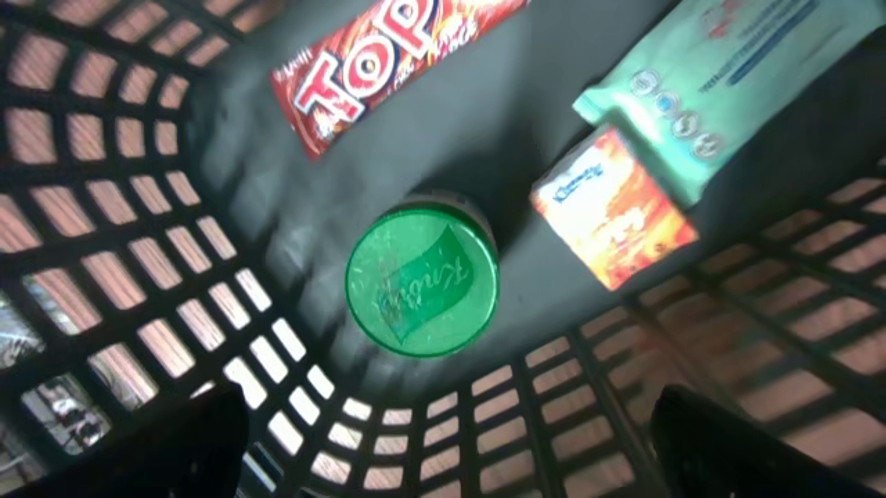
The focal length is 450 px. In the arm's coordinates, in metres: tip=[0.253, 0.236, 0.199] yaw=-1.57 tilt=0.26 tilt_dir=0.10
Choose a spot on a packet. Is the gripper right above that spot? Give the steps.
Packet: at (598, 198)
Spot straight below the gripper: (450, 288)
Offset right in the picture ~ 0.074 m
Offset up in the picture ~ 0.033 m
Picture right, in the arm's axes = (cos(yaw), sin(yaw)) = (cos(-1.57), sin(-1.57)) = (0.001, -1.000)
Picture up, in the arm's axes = (-sin(yaw), cos(yaw)) = (1.000, 0.001)
Move = offset right * picture right + offset up * picture up = 0.074 * (0.001, -1.000) + 0.033 * (1.000, 0.001) = (0.033, -0.074) m
Goal = tip + move = (0.253, 0.236) + (0.033, -0.074) = (0.286, 0.162) m
Length of the move = sqrt(0.033**2 + (-0.074)**2) = 0.081 m
Lined up (within 0.02 m)? 0.081 >= 0.02, so no
